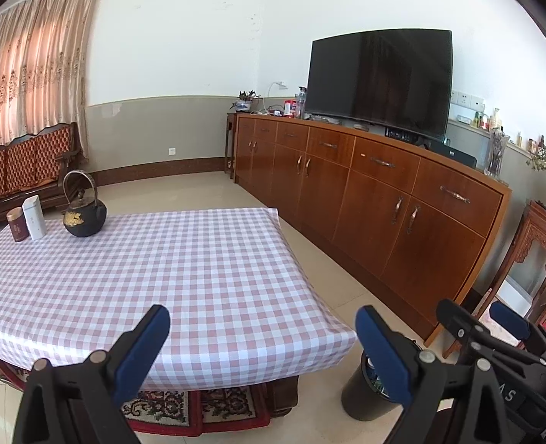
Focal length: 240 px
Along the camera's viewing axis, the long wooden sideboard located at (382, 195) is 39.4 inches out.
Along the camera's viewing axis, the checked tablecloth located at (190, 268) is 18.4 inches out.
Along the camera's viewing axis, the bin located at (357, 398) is 19.8 inches out.
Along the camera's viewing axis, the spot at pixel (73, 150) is 67.7 inches out.
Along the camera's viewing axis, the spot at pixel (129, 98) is 78.2 inches out.
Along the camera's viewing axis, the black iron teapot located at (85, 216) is 19.1 inches out.
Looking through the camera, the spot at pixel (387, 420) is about 19.8 inches away.
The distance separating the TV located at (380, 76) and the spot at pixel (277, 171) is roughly 40.3 inches.
